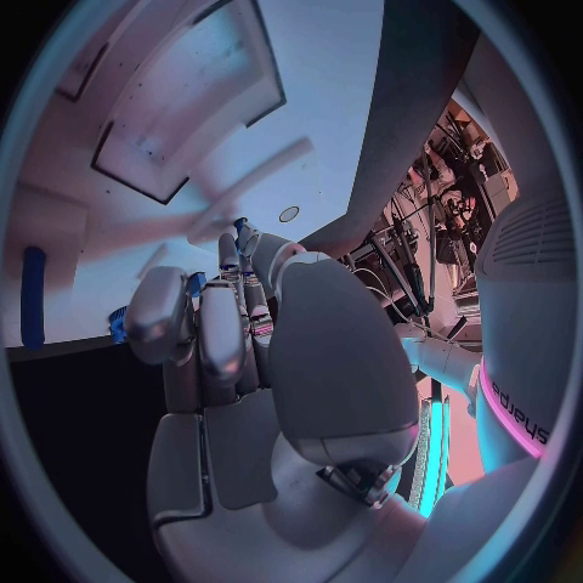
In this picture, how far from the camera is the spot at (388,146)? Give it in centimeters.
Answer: 12.9 cm.
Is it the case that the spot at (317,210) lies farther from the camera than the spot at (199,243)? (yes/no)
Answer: Yes.
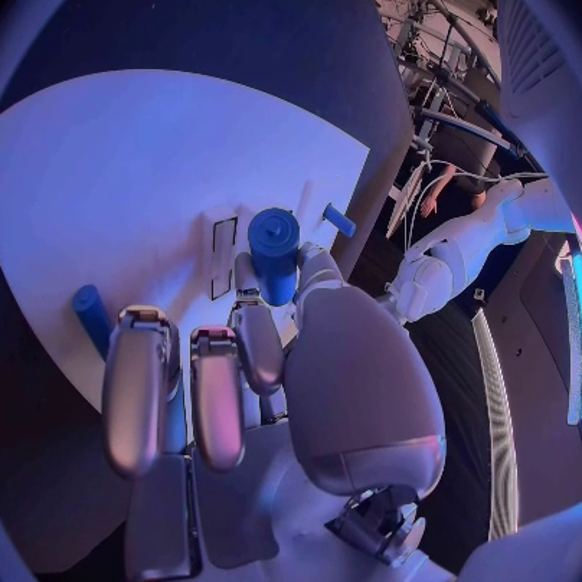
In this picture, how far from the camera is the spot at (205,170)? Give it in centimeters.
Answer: 9.9 cm.
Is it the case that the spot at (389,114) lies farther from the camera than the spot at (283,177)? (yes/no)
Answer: Yes.
